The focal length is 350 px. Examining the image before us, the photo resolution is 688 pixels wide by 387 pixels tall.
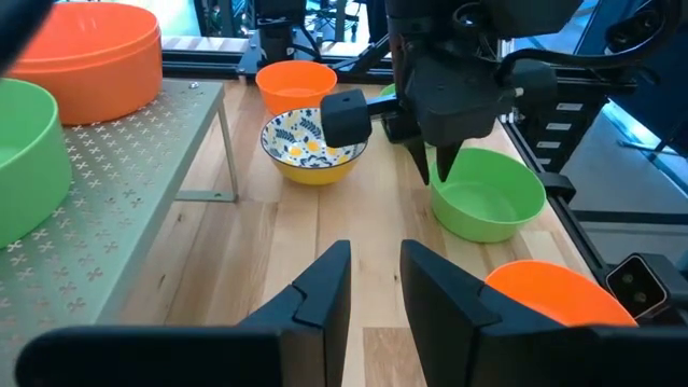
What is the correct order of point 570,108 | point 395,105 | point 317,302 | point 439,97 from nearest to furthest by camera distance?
1. point 317,302
2. point 439,97
3. point 395,105
4. point 570,108

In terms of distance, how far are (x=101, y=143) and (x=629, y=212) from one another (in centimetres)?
201.4

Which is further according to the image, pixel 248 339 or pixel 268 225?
pixel 268 225

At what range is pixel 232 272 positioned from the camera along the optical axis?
32.7 centimetres

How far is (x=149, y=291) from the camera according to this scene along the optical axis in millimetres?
309

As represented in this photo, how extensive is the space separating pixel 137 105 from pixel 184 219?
141 mm

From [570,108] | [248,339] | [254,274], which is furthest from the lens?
[570,108]

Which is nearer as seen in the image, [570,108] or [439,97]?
[439,97]

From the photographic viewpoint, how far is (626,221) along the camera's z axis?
5.077 feet

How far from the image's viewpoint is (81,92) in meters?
0.234

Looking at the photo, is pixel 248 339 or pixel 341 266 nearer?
pixel 248 339

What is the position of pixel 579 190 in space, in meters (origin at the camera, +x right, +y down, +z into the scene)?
(1.162, -0.016, 1.698)

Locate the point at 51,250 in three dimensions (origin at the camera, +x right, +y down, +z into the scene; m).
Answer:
(-0.148, 0.029, 0.175)

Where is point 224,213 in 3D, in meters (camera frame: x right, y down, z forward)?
(-0.130, 0.022, 0.381)

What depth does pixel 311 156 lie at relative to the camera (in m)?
0.440

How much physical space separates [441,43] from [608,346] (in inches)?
9.63

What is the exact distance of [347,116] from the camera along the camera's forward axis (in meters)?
0.282

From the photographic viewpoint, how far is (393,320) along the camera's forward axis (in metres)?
0.298

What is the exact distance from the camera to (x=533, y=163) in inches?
18.46

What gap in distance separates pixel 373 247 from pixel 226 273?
0.472 feet

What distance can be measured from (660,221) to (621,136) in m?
0.744

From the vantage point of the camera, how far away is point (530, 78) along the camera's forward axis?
10.59 inches

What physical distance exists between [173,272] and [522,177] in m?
0.373
